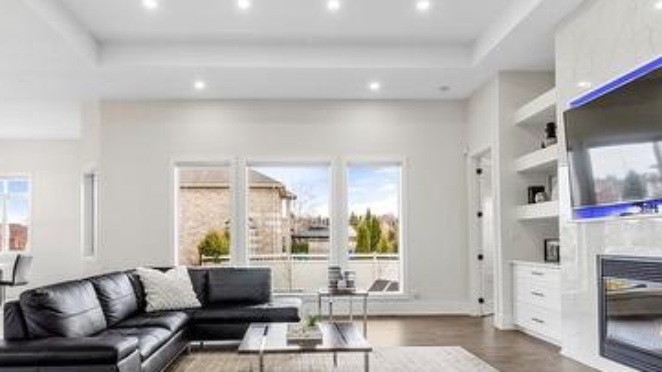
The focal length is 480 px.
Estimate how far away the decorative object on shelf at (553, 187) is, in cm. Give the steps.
Endpoints: (552, 173), (553, 200)
True size: about 32.5 cm
Size in the image = sqrt((553 - 552)^2 + (200 - 173)^2) = 27 px
Depth = focal length * true size / size in the image = 480 * 32.5 / 27 = 577.8 cm
